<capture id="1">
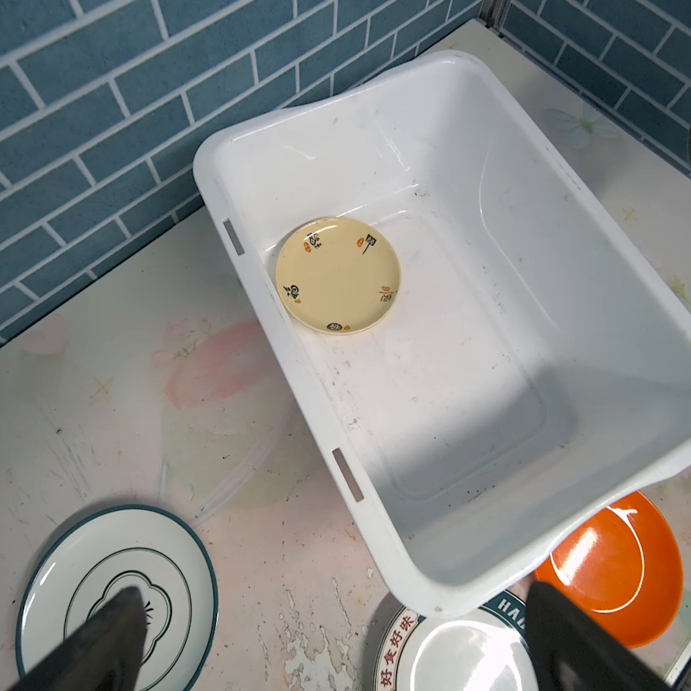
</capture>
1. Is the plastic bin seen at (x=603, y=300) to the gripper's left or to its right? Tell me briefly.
Right.
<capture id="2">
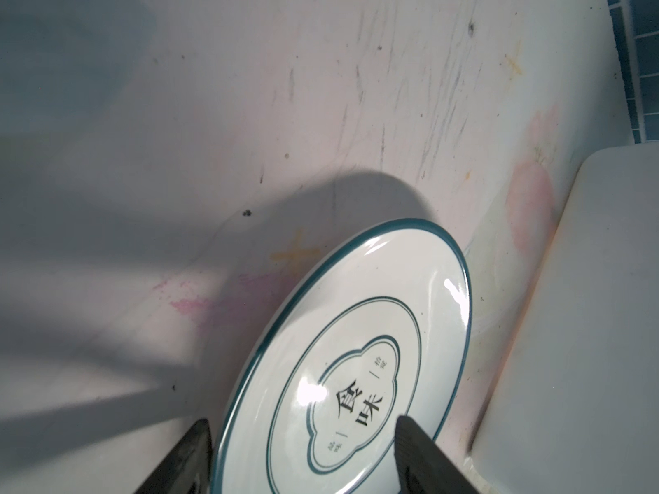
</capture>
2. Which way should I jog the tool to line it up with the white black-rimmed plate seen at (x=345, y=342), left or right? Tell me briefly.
Should be right.
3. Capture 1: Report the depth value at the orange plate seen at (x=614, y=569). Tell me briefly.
It's roughly 40 cm from the lens.
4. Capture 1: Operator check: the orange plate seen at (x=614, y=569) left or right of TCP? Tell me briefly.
Right, as far as I can tell.
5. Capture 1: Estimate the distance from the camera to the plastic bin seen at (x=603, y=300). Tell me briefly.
It's about 37 cm away.
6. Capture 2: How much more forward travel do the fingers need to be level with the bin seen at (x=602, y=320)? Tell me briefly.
Around 15 cm forward.
